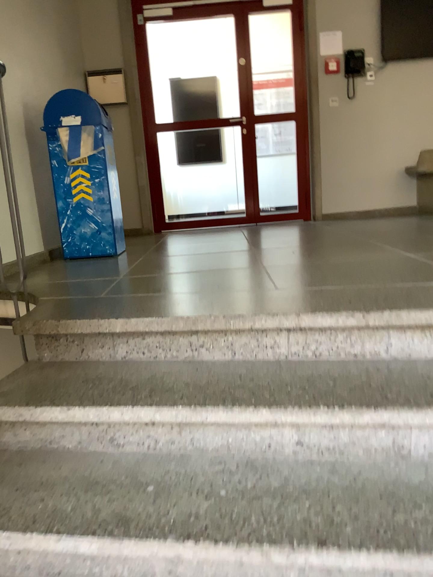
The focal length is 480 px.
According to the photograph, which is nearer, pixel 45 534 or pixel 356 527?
pixel 356 527

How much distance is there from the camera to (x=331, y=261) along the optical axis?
7.53ft

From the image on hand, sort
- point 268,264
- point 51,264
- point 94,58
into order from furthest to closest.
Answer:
point 94,58 > point 51,264 > point 268,264

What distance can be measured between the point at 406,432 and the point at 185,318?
73 cm

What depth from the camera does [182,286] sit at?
203 centimetres

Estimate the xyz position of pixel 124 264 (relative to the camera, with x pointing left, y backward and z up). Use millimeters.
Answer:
(547, -2855, 110)

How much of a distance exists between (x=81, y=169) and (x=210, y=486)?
2.46 m

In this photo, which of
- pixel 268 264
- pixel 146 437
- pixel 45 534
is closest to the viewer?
pixel 45 534

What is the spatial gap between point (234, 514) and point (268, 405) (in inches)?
11.1

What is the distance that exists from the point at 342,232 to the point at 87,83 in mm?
3022

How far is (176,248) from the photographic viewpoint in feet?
10.8

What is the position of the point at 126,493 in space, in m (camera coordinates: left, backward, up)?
(0.22, -1.20, -0.53)

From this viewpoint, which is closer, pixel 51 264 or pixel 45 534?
pixel 45 534

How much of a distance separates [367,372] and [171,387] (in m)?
0.58

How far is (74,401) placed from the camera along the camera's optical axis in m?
1.38

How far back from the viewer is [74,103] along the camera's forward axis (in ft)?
10.1

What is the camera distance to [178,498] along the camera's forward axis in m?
1.16

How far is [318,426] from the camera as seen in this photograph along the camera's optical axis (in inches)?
49.5

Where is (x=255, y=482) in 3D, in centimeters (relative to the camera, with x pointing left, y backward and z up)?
(-10, -120, -50)

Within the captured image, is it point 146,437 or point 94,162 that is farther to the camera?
point 94,162

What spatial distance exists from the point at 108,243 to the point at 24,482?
2.10 m

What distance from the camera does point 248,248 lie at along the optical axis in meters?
3.00

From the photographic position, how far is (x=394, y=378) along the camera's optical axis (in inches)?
53.8
